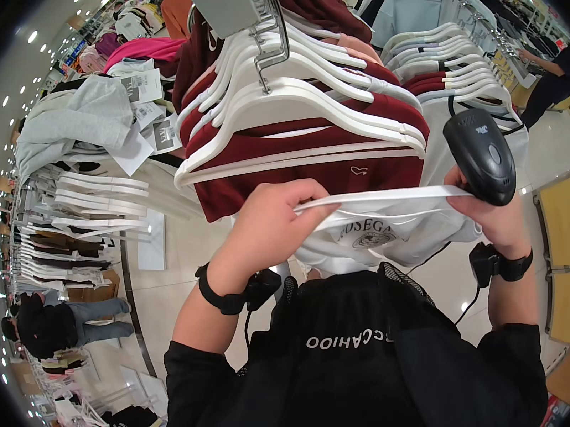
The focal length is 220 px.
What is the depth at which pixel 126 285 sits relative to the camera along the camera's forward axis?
165.0cm

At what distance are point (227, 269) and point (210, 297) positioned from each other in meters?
0.051

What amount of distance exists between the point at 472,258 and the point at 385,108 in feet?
0.731

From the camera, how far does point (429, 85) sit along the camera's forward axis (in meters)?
0.364

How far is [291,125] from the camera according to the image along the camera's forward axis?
293mm

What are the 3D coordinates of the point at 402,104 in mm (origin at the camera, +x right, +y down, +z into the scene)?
(143, -137, 217)

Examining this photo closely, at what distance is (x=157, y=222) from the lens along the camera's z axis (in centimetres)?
159.5

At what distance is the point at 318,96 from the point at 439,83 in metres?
0.424

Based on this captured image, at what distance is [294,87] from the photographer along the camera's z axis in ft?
0.518

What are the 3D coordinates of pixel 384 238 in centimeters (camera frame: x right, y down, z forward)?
(18.7, 4.6, 37.9)

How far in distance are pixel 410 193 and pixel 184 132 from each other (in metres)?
0.346

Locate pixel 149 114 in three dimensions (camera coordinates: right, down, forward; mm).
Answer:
(-279, -204, 352)

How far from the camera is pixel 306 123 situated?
0.956 ft

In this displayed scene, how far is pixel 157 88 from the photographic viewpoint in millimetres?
355

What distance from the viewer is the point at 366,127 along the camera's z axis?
206 mm

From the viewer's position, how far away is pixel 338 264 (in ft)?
1.246
